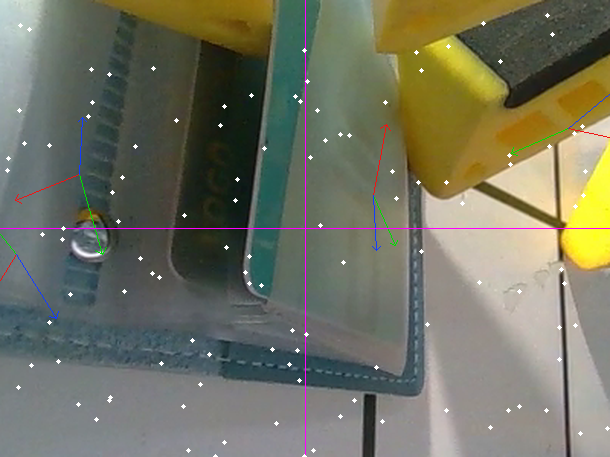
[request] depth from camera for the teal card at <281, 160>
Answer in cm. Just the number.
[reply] 8.2
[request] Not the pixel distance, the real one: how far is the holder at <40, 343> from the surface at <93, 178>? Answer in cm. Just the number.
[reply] 2.3
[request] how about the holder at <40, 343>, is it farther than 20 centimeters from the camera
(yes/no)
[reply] no
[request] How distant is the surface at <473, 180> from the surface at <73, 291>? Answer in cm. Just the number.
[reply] 8.3
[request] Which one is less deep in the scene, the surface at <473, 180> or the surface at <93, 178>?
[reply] surface at <93, 178>
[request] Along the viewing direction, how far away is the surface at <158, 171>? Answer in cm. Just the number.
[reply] 9.2
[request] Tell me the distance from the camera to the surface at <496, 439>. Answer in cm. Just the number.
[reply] 15.6
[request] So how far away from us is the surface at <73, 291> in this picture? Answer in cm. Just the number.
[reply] 8.2
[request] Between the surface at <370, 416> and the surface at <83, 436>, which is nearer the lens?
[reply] surface at <83, 436>
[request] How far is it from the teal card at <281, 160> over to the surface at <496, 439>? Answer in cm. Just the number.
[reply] 11.3
